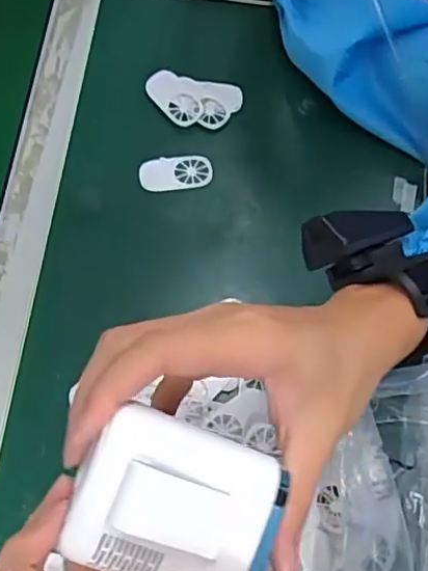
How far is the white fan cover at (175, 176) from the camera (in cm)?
49.3
